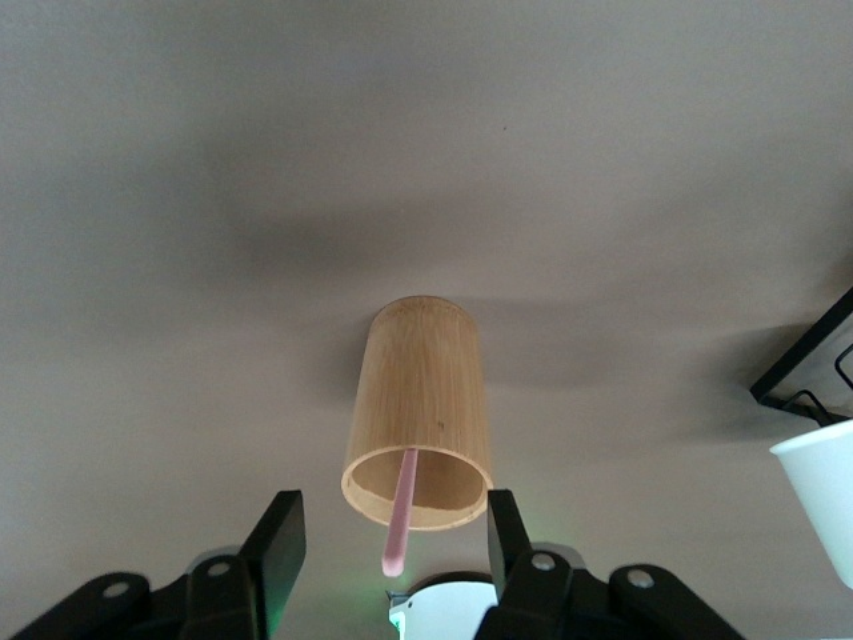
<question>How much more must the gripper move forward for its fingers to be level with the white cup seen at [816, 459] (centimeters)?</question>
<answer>roughly 12.6 centimeters</answer>
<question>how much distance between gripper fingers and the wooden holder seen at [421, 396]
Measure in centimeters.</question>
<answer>roughly 12.0 centimeters</answer>
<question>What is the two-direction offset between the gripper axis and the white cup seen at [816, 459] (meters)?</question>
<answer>0.235 meters right and 0.035 meters down</answer>
